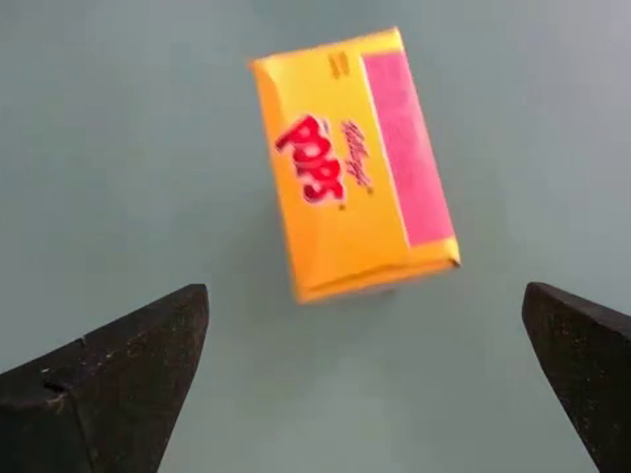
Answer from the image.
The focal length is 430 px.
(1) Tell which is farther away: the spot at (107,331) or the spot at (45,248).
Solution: the spot at (45,248)
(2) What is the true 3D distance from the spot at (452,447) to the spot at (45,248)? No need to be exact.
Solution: 250 millimetres
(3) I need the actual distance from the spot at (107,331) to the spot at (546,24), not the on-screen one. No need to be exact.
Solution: 279 millimetres
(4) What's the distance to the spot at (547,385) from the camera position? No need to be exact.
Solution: 217 millimetres
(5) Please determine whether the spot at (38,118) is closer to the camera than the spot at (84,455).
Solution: no
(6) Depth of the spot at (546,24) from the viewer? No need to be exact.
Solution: 245 millimetres
